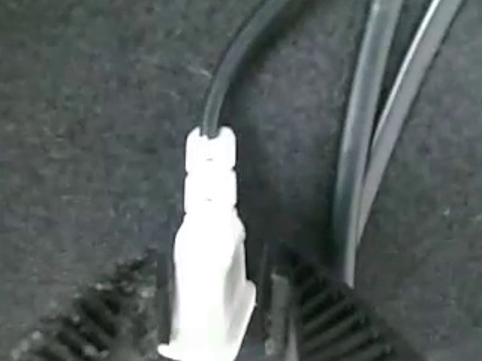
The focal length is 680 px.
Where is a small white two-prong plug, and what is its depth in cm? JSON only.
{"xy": [211, 288], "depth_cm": 11.9}
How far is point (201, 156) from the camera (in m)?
0.116
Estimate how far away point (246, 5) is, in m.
0.108
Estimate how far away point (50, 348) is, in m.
0.101
